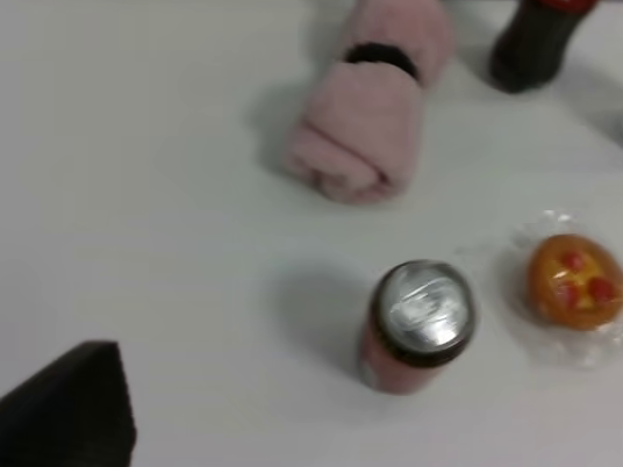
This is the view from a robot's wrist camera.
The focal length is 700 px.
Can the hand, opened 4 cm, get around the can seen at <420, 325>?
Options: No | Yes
No
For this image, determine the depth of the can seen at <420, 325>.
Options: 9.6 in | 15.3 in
15.3 in
